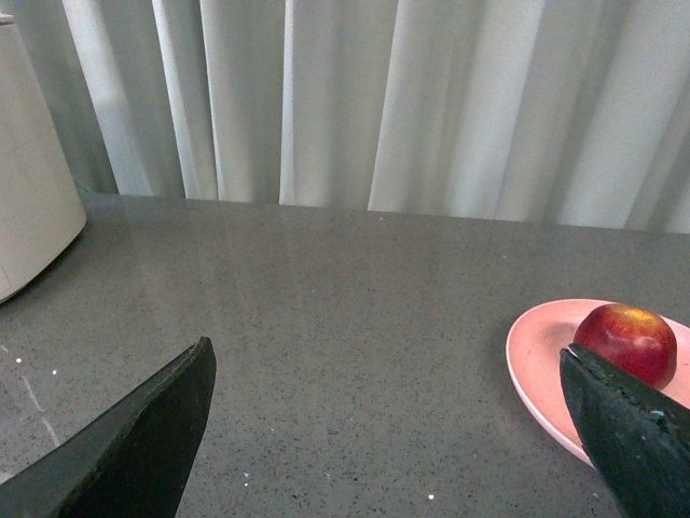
Is the spot at x=58, y=379 nearer the camera than the spot at x=270, y=222, or is it the reverse?
The spot at x=58, y=379
What is the distance between the camera and the spot at x=314, y=321 (millimeters)? No need to be exact.
About 486 mm
What's the distance to the spot at x=550, y=426 from the camera position (millimeters)? No need to be exact.
About 337 mm
How far does the spot at x=130, y=305 lie from the point of view of this shot (millimeters)? No need to be exact.
About 512 mm
